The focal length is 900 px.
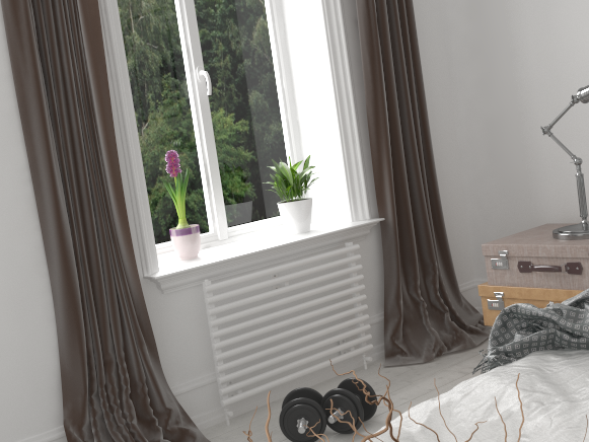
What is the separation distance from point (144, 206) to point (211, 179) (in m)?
0.64

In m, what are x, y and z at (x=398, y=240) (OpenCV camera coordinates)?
(0.51, 0.10, 4.41)

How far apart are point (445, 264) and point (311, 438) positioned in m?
1.57

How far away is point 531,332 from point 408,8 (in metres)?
2.44

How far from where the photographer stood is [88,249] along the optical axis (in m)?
3.34

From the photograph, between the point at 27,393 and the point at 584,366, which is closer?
the point at 584,366

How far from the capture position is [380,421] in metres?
3.51

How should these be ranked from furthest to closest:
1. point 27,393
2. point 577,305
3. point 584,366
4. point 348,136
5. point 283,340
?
point 348,136 > point 283,340 > point 27,393 > point 577,305 > point 584,366

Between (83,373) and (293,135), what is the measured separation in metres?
1.76

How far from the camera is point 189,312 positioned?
12.1 ft

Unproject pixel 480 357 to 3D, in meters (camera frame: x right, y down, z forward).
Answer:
(0.86, 0.63, 4.19)

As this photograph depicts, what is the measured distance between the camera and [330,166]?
173 inches

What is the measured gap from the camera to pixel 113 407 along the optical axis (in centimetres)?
335

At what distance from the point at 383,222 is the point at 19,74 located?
6.29 ft

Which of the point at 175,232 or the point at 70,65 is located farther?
the point at 175,232

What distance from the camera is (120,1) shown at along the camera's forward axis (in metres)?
3.89

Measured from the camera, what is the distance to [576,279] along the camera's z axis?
363 cm

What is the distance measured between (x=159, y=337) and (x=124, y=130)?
835 mm

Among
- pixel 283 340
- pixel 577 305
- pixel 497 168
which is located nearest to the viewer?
pixel 577 305

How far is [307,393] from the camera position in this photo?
3487 mm

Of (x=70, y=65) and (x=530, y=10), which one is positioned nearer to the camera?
(x=70, y=65)

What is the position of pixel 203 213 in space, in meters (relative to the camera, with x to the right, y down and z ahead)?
(-0.43, -0.04, 4.17)

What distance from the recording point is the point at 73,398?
328 cm
